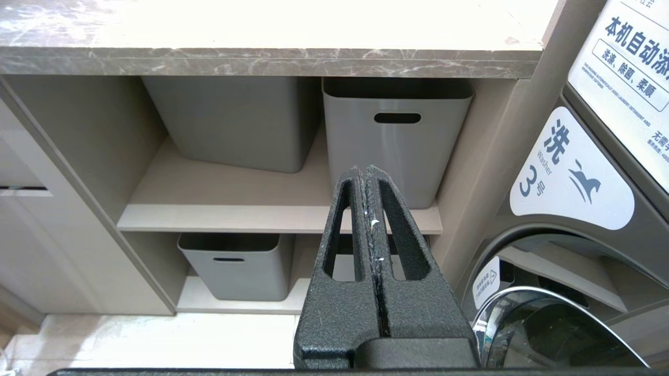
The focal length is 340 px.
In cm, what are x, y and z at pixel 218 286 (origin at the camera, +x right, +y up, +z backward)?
(-33.4, -28.8, -97.9)

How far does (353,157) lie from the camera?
0.653 metres

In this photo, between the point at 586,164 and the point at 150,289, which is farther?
the point at 150,289

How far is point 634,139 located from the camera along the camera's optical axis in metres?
0.264

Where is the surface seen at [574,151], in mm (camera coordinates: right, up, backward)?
(237, 34, -330)

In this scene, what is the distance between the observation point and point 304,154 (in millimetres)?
867

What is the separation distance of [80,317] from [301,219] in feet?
2.764

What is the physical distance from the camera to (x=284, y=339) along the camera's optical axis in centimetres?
100.7

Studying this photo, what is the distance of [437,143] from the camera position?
0.623 metres

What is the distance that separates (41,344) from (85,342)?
5.15 inches

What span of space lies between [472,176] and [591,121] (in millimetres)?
274

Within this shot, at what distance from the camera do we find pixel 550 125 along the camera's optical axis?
366 mm

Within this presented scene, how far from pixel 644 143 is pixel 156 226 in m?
0.805

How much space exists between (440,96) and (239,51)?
376 mm

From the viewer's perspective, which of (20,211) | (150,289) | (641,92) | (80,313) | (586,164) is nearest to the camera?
(641,92)

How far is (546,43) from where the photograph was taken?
39.3cm

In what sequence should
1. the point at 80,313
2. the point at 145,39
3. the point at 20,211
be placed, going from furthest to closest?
the point at 80,313
the point at 20,211
the point at 145,39

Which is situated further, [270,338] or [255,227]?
[270,338]

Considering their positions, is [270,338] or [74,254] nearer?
[74,254]

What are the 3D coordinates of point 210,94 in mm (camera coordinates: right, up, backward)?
(-255, 191, -706)

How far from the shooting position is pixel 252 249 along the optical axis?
0.998 metres

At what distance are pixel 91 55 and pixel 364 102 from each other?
37.3cm

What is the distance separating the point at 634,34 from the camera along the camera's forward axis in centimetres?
26.5
